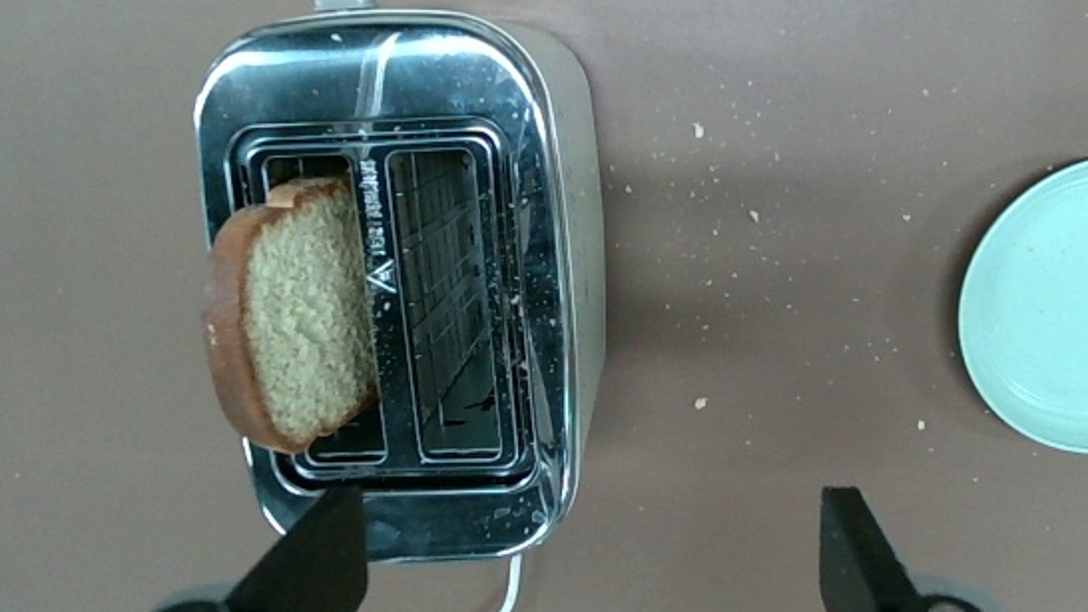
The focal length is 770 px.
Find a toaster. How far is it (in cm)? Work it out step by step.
Pixel: (453, 118)
Endpoints: (384, 10), (434, 558)
Size in pixels = √((434 - 384)² + (558 - 10)²) = 550 px
Real size ≈ 24.2 cm
Depth = focal length × real size / size in pixels = 770 × 24.2 / 550 = 33.9 cm
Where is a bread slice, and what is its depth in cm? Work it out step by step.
Pixel: (285, 317)
Endpoints: (272, 191), (301, 448)
Size in pixels = √((301 - 272)² + (448 - 191)²) = 259 px
Real size ≈ 10.5 cm
Depth = focal length × real size / size in pixels = 770 × 10.5 / 259 = 31.2 cm
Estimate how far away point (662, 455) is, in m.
0.54
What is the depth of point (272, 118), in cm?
31.2
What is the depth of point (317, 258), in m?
0.32
